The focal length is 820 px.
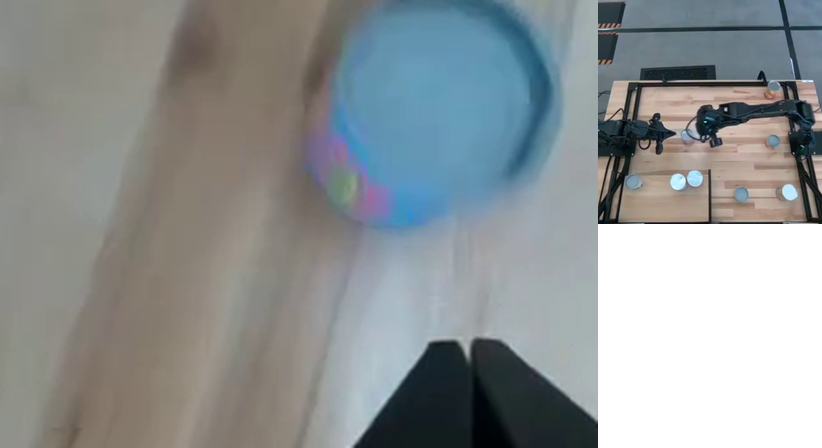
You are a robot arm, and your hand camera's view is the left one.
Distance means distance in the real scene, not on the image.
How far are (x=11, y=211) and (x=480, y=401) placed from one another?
20.3 cm

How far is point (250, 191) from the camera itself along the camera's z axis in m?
0.267

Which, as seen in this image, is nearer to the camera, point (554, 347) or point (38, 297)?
point (38, 297)

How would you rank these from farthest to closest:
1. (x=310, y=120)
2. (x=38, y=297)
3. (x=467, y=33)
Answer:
(x=310, y=120) > (x=38, y=297) > (x=467, y=33)

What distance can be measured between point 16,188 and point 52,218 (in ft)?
0.045

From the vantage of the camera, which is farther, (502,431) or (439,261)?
(439,261)

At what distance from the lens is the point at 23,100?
0.854 feet

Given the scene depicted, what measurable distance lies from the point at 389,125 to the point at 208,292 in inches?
3.18

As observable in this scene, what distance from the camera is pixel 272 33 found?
0.276m

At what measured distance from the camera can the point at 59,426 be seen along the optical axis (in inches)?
9.80

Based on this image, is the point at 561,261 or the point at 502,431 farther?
the point at 561,261

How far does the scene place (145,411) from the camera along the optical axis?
9.95 inches

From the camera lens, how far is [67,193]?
10.18 inches

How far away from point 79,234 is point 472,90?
4.94 inches

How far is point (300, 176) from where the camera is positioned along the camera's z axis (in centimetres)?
27.0

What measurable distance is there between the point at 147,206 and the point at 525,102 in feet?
0.391

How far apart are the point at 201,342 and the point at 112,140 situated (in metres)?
0.069

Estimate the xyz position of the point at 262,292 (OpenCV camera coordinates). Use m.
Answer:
(-0.011, 0.022, 0.263)

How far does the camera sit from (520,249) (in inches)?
10.98

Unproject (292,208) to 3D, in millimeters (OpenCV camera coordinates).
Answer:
(-1, -5, 269)

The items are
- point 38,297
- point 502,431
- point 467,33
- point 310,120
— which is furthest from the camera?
point 310,120

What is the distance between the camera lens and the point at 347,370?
0.264 metres

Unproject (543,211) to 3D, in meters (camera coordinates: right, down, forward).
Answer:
(0.086, -0.004, 0.282)
